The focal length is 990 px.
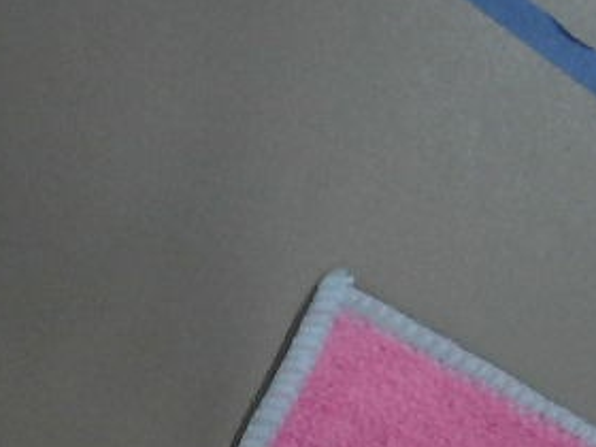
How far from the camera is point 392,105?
0.23 meters

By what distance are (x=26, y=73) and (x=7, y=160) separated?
1.9cm

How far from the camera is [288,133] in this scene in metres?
0.22

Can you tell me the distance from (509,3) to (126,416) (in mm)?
134

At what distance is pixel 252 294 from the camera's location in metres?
0.21

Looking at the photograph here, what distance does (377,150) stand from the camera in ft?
0.75

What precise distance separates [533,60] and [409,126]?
38mm

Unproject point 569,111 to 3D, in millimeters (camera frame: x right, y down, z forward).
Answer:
(67, -27, 247)

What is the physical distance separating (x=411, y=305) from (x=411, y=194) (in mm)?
26

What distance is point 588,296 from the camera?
0.795ft

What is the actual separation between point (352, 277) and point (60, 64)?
0.08 meters

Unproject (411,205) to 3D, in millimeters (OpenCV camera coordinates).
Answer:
(26, -4, 230)

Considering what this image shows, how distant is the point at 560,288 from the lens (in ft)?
0.79

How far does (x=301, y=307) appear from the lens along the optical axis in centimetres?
21.9

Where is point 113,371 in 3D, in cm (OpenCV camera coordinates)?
(-3.8, 3.1, 20.4)

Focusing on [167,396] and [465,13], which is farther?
[465,13]

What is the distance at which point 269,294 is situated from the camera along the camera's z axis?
21.7 centimetres

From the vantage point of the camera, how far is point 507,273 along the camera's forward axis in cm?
23.6

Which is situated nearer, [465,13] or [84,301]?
[84,301]

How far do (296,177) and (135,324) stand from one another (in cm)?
4.9

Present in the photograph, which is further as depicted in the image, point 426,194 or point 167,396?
point 426,194
